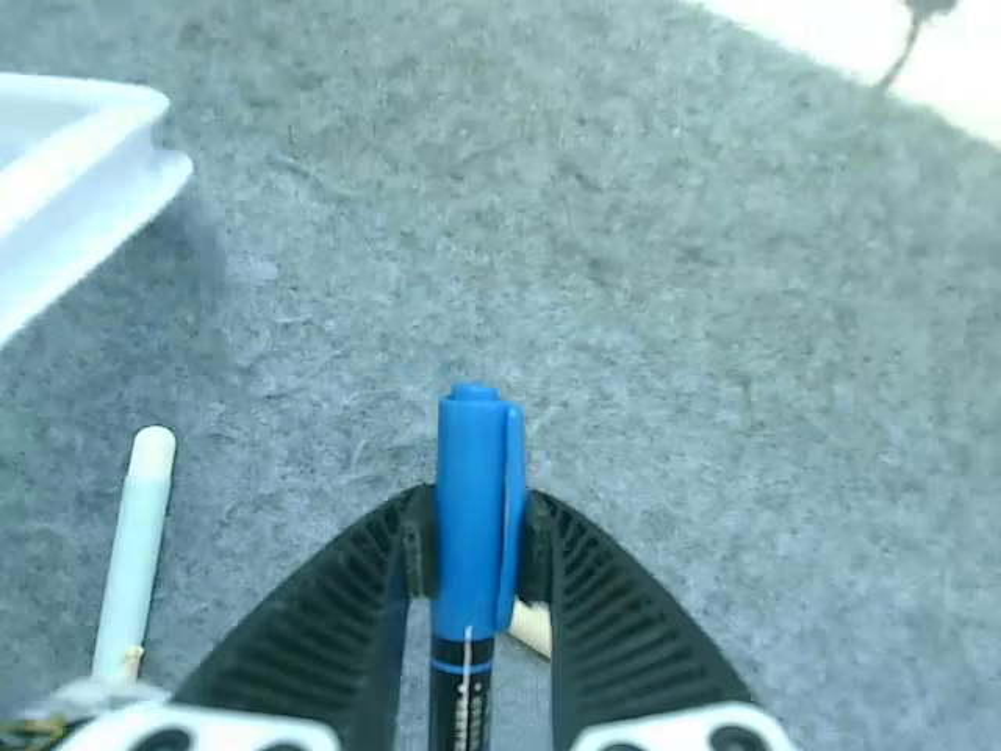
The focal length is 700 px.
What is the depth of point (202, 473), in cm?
21.3
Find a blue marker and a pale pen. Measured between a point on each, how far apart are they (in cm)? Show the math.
Blue marker: at (476, 485), depth ~ 11.8 cm
Pale pen: at (135, 538), depth ~ 20.6 cm
Difference across the image ~ 10.9 cm
Depth difference = 20.6 - 11.8 = 8.8 cm
Total distance = sqrt(difference across the image**2 + depth difference**2) = sqrt(10.9**2 + 8.8**2) = 14.0 cm
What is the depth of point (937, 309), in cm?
21.1
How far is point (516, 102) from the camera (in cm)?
21.4
